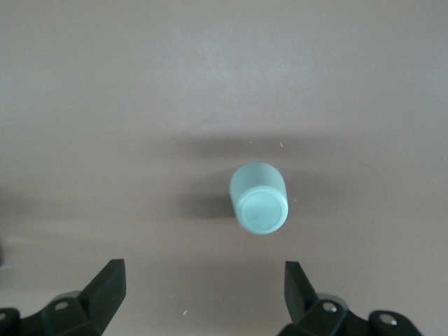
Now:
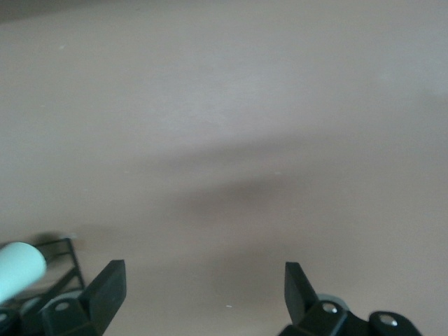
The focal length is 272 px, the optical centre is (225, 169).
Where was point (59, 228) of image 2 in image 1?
out of view
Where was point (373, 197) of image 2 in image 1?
[410, 203]
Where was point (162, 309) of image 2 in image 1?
hidden
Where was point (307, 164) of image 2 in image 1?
[325, 140]
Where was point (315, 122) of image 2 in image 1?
[349, 79]
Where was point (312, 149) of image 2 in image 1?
[337, 118]
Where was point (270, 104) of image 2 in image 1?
[288, 39]
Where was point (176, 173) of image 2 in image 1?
[137, 120]
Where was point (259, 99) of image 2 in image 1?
[273, 29]
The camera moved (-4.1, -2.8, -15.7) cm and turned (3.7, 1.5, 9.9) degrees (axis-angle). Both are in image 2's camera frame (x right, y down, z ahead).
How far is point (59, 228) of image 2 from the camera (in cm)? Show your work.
In image 1: out of view, so can't triangulate
Depth ≈ 52.8 cm
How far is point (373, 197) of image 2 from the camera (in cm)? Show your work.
In image 1: (410, 203)
Lens distortion: small
With the camera's turn undone = (410, 203) rotated by (-3.7, -1.5, -9.9) degrees = (405, 189)
Disparity in x = 405 − 373 = 32 px
Pixels from centre = 405 − 225 = 180 px
Depth = (focal length × move right − pixels from centre × move ahead) / disparity = (272 × (-4.1) − 180 × (-15.7)) / 32 = (-1115.2 − (-2826)) / 32 = 1710.8 / 32 = 53.5 cm
